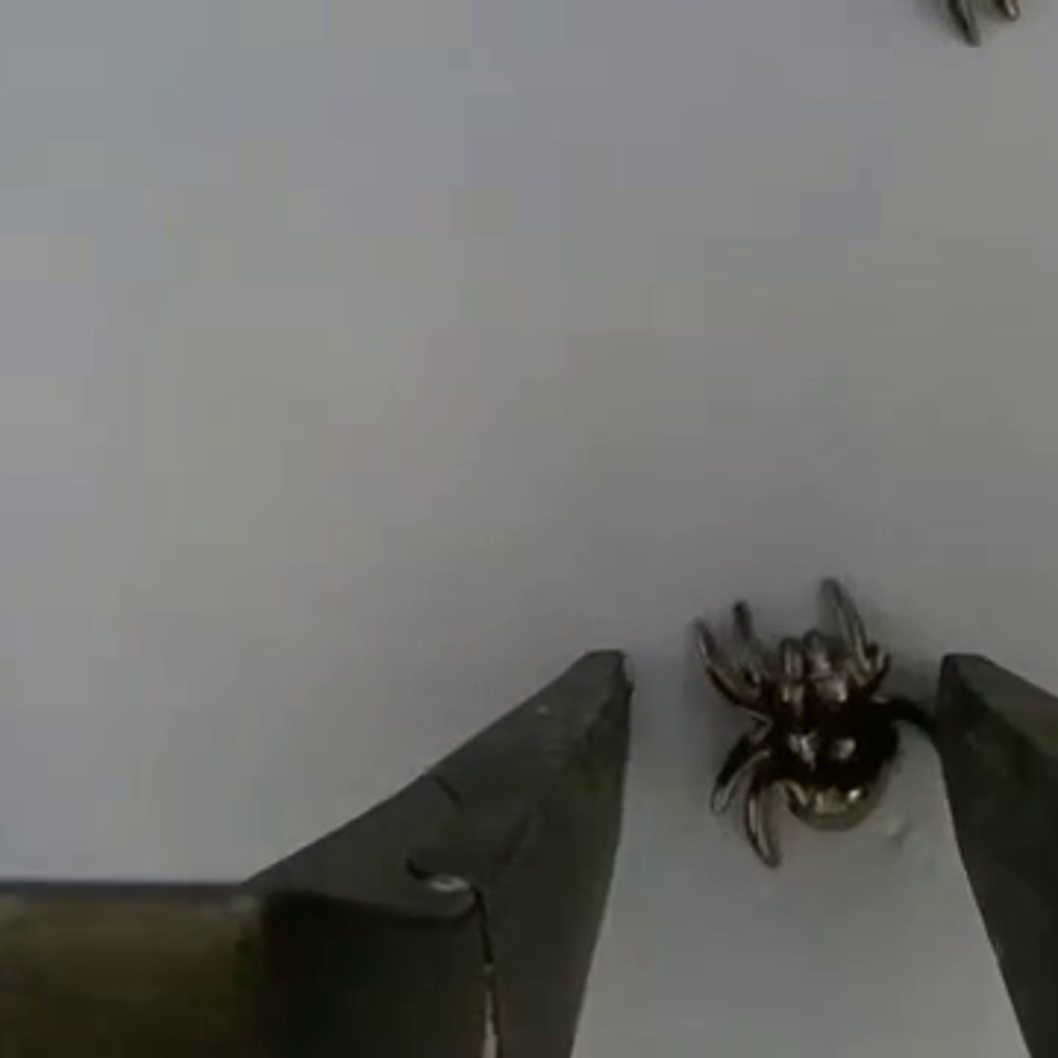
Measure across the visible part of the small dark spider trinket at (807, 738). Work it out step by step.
Physical span ≈ 2.8 cm
Endpoints: (738, 605), (852, 824)
Span in the image = √((852 − 738)² + (824 − 605)²) = 247 px
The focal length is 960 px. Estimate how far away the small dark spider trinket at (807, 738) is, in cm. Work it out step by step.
Distance from the camera = focal length × physical span ÷ span in the image = 960 × 2.8 ÷ 247 = 10.9 cm
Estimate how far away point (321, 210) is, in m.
0.107
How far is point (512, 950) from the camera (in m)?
0.064
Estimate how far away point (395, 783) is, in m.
0.108
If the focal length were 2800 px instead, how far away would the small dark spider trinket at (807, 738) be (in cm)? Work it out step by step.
Distance from the camera = focal length × physical span ÷ span in the image = 2800 × 2.8 ÷ 247 = 31.7 cm
